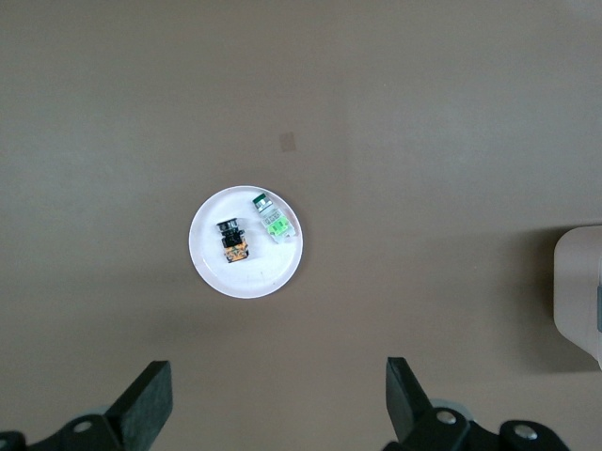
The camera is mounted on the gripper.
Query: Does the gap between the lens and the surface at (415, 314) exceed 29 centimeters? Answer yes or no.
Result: Yes.
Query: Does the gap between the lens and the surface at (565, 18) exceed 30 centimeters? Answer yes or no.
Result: Yes.
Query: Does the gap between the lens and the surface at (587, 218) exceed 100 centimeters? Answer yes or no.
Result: No.
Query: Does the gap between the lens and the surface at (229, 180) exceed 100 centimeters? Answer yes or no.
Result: No.
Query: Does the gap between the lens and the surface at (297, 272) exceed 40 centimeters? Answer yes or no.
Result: Yes.
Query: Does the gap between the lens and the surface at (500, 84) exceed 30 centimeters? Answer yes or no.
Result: Yes.
